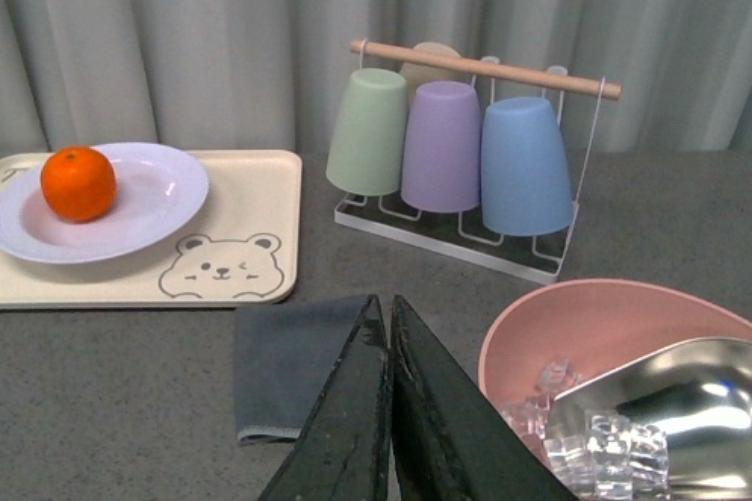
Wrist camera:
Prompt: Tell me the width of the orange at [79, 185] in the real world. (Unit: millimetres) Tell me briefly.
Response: Measured across, the orange at [79, 185] comes to 73 mm.

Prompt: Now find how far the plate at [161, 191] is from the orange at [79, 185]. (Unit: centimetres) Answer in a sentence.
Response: From the orange at [79, 185] to the plate at [161, 191] it is 10.6 cm.

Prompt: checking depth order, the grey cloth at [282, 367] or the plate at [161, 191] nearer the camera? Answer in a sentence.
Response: Checking the grey cloth at [282, 367] against the plate at [161, 191], the one with less depth is the grey cloth.

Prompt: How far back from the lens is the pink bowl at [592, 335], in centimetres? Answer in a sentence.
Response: Relative to the camera, the pink bowl at [592, 335] sits at a depth of 41.6 cm.

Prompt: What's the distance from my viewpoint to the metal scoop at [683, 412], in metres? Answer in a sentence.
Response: The metal scoop at [683, 412] appears at a camera distance of 0.344 m.

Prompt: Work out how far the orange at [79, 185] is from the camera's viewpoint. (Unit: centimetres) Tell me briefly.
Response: The depth of the orange at [79, 185] is 61.8 cm.

